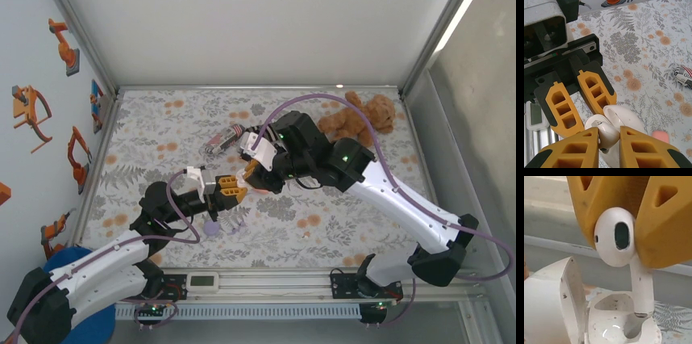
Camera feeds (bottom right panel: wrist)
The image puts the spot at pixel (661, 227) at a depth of 7.3 centimetres.
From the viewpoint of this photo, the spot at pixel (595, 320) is 8.3 centimetres away.
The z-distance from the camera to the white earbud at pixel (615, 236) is 7.6 centimetres.
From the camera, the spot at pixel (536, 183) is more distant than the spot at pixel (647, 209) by 81.1 centimetres.
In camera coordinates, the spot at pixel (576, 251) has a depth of 89.9 centimetres.
